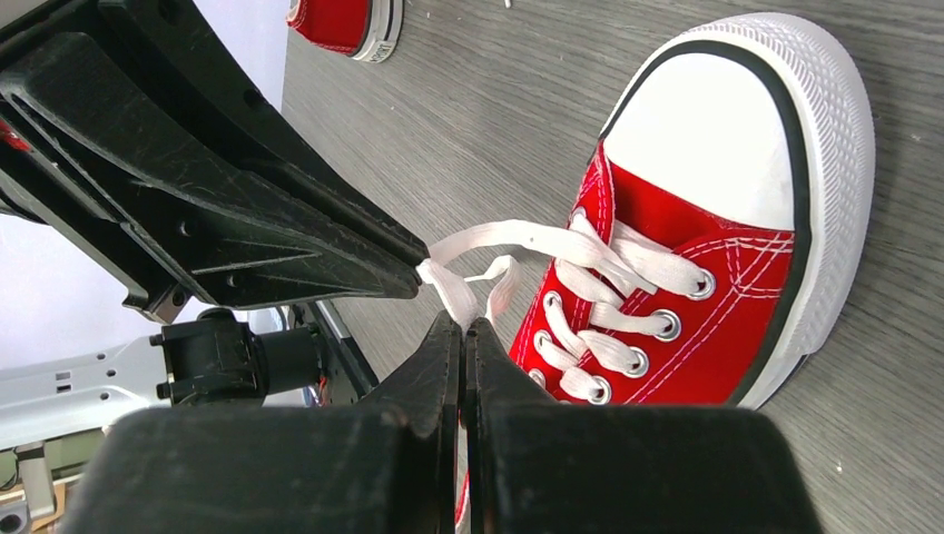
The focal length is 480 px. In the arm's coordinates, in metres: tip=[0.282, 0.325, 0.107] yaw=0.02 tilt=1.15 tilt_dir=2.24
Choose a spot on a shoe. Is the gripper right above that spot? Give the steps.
Shoe: at (352, 27)
Spot straight below the gripper: (559, 310)
Error right in the image ≈ -0.195 m
Error up in the image ≈ 0.167 m
Image right, in the arm's axes = (cos(yaw), sin(yaw)) = (cos(0.02), sin(0.02)) = (1.000, 0.020)
Image up, in the arm's axes = (-sin(yaw), cos(yaw)) = (-0.020, 1.000)
Move = error right · image right + error up · image up = -0.195 · (1.000, 0.020) + 0.167 · (-0.020, 1.000) = (-0.198, 0.163) m
Target = tip + move = (0.282, 0.325) + (-0.198, 0.163) = (0.084, 0.488) m
Distance to move = √((-0.198)² + 0.163²) = 0.256 m
Lined up (within 0.02 m)? 0.256 ≥ 0.02, so no
